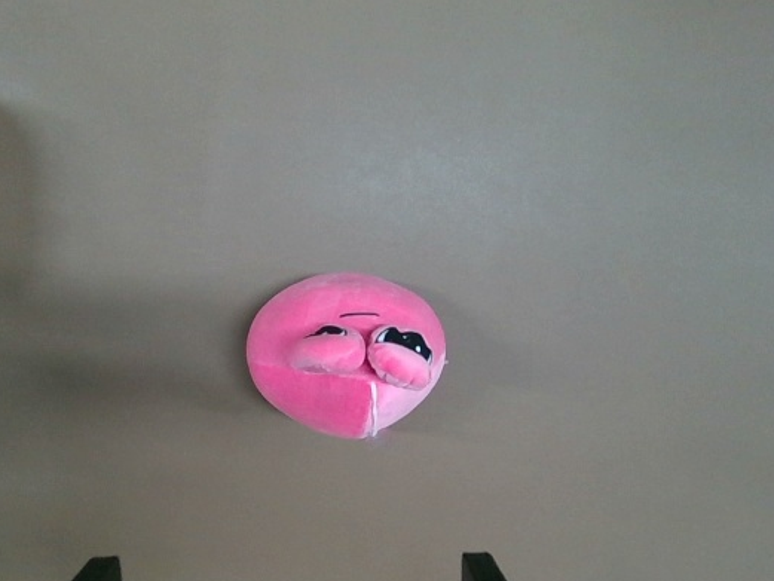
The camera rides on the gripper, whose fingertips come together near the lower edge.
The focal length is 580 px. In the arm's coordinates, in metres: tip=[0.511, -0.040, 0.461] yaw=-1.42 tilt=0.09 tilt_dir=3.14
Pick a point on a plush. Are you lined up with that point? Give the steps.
Plush: pixel (345, 345)
Going straight down, the gripper lands at: (316, 362)
Offset right in the picture ≈ 0.022 m
Offset up in the picture ≈ 0.012 m
Picture right, in the arm's axes = (cos(yaw), sin(yaw)) = (cos(-1.42), sin(-1.42)) = (0.150, -0.989)
Picture up, in the arm's axes = (-sin(yaw), cos(yaw)) = (0.989, 0.150)
Move = offset right × picture right + offset up × picture up = 0.022 × (0.150, -0.989) + 0.012 × (0.989, 0.150) = (0.015, -0.020) m
Goal = tip + move = (0.511, -0.040) + (0.015, -0.020) = (0.526, -0.060) m
Length of the move = √(0.015² + (-0.020)²) = 0.025 m
Lined up (within 0.02 m)? 0.025 ≥ 0.02, so no
